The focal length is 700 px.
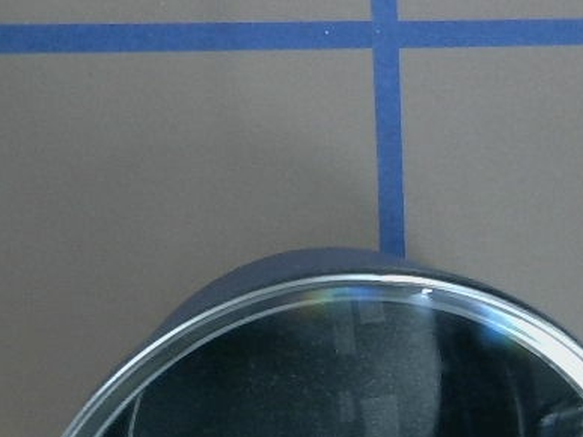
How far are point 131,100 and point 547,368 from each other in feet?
0.564

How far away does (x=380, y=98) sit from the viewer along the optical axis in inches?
10.44

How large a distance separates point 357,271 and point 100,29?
129mm

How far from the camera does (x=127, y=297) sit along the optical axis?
26.2 cm

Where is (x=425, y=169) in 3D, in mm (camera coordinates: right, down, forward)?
(51, -19, 267)

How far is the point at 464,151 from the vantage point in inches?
10.53

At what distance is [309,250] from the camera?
0.842ft

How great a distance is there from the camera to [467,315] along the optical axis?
0.721 feet

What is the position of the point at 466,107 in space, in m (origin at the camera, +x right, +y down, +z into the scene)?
(0.067, -0.042, 0.267)

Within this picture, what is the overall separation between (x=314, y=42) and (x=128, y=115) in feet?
0.239

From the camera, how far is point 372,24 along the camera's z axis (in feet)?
0.867

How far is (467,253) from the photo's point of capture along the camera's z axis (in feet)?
0.881

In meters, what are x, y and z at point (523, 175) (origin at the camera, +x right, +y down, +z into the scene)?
(0.090, -0.017, 0.269)

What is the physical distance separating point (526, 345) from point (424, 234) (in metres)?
0.067

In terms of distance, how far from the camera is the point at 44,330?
0.853 feet

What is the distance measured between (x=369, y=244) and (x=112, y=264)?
96 millimetres

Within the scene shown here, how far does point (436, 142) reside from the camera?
0.875 ft

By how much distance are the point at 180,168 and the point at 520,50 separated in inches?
5.39
